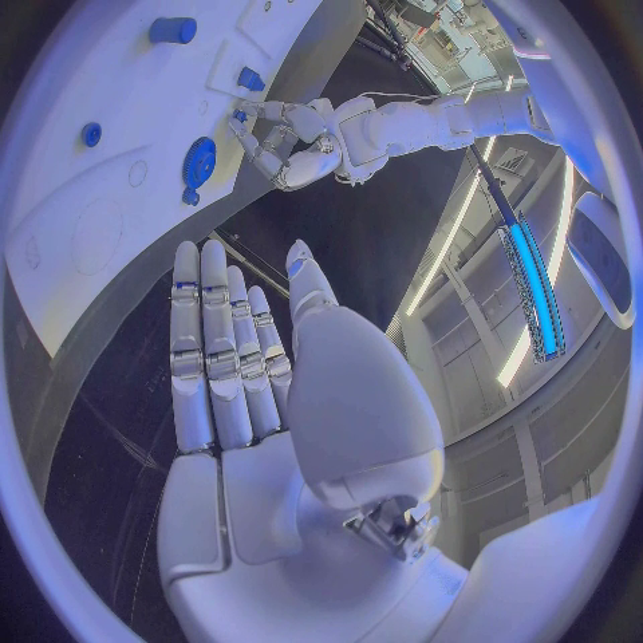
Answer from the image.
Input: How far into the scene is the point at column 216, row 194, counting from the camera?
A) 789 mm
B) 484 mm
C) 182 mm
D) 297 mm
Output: D
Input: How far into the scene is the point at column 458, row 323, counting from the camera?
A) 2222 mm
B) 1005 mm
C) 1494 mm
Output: A
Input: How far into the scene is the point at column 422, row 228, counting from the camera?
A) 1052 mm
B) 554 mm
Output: A
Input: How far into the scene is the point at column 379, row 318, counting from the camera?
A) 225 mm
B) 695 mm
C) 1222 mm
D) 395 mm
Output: C
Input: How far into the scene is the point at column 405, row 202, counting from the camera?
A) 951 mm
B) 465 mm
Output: A
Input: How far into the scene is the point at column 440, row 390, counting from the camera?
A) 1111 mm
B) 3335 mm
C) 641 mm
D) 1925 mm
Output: D
